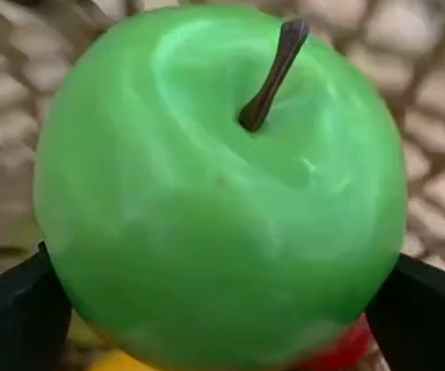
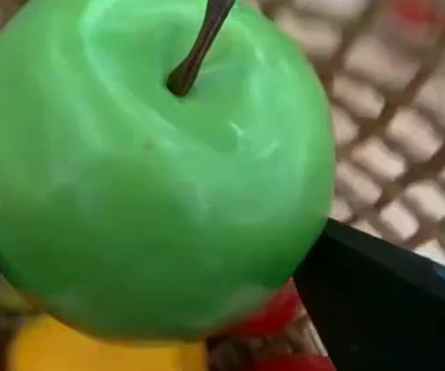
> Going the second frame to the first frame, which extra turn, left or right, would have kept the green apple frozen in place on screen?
right
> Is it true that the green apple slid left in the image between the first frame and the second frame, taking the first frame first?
yes
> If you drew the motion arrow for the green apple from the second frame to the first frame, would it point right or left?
right
